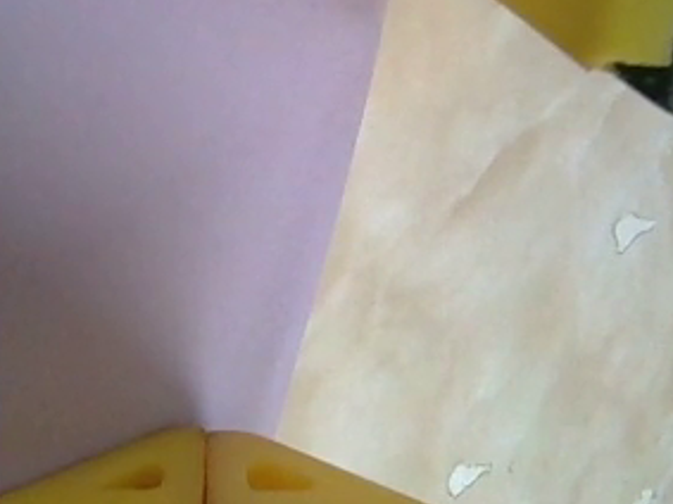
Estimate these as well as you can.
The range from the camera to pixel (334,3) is 9.1 centimetres.
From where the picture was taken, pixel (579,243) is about 15.4 centimetres away.
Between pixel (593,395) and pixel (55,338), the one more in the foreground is pixel (55,338).
